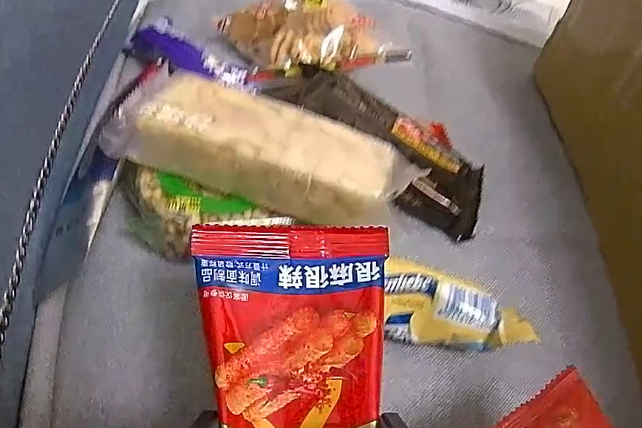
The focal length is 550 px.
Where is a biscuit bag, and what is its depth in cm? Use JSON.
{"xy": [305, 28], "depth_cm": 27.9}
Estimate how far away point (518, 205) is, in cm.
28.8
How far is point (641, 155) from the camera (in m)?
0.249
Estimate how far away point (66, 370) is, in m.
0.211
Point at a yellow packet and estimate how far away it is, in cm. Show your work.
Position in the image: (453, 309)
Endpoints: (455, 348), (463, 280)
Size in pixels = √((463 − 455)² + (348 − 280)²) = 68 px
Real size ≈ 2.9 cm
Distance from the camera = focal length × real size ÷ size in pixels = 550 × 2.9 ÷ 68 = 23.5 cm
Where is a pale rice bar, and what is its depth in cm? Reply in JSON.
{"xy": [261, 146], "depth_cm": 21.3}
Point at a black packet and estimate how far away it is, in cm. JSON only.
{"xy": [416, 154], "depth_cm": 26.4}
